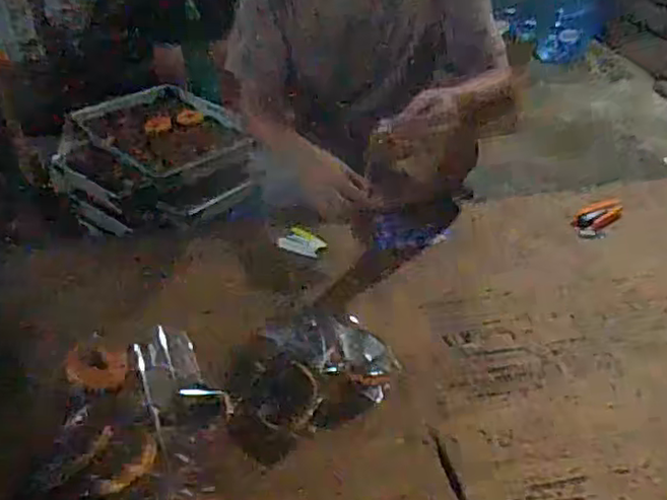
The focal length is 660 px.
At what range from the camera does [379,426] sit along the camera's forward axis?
83.2 centimetres

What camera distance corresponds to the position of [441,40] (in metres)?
1.258

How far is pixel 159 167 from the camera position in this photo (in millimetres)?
1230

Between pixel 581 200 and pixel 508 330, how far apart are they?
1.318ft

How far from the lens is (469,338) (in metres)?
0.966

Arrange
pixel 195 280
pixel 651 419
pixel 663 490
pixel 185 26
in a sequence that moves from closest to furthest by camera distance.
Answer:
pixel 663 490, pixel 651 419, pixel 195 280, pixel 185 26

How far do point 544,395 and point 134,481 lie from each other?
1.711 ft

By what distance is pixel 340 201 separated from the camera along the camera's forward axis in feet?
3.710

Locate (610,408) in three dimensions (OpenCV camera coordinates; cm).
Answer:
(34.9, 20.0, 85.2)

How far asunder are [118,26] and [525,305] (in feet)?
2.660

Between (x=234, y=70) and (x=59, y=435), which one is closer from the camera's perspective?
(x=59, y=435)

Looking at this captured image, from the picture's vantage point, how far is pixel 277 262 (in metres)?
1.124

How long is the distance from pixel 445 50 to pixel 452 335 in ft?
1.923

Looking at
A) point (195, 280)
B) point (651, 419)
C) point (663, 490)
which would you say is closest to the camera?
point (663, 490)

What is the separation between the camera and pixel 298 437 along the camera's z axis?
82.0 cm

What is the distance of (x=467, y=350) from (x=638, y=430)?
0.759 feet

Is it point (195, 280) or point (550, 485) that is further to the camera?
point (195, 280)

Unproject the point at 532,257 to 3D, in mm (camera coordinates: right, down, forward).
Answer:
(324, 12, 1093)

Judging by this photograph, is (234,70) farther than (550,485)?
Yes

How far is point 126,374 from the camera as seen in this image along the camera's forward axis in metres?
0.922

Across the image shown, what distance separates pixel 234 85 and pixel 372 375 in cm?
68.7

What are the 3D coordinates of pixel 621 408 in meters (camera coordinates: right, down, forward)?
(0.363, 0.200, 0.853)

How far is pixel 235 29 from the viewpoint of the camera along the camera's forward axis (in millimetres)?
1237
